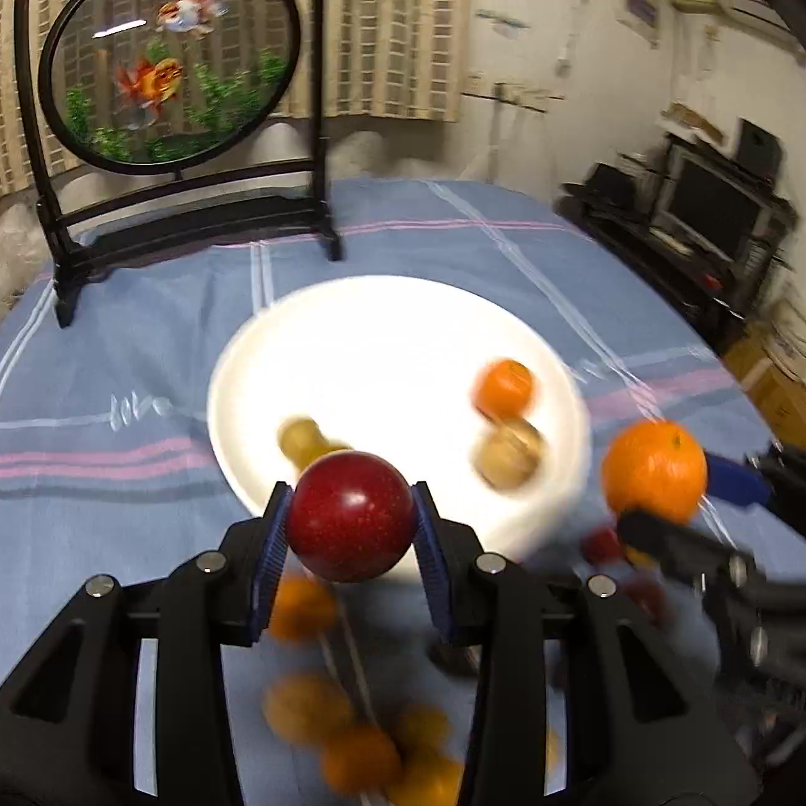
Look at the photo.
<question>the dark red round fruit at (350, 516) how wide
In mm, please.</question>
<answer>35 millimeters</answer>
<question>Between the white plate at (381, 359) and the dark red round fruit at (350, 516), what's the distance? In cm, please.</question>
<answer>21.5 centimeters</answer>
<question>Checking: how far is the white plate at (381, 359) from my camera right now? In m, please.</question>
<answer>0.299 meters</answer>
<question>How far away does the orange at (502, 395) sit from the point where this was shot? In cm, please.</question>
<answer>23.9 centimeters</answer>
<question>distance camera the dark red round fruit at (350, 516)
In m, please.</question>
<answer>0.093 meters</answer>
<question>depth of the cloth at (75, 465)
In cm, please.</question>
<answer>22.5 centimeters</answer>
